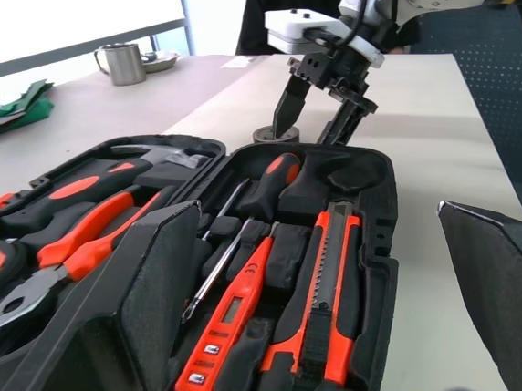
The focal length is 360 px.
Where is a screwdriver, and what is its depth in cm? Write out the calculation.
Position in the image: (238, 303)
Endpoints: (217, 304), (248, 320)
Apparent span = sqrt((248 - 217)^2 + (320 - 304)^2) = 35 px
Actual span ≈ 1.8 cm
Distance from the camera = focal length * actual span / apparent span = 360 * 1.8 / 35 = 18.5 cm
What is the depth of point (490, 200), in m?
0.287
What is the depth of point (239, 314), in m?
0.178
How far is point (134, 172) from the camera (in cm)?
30.3
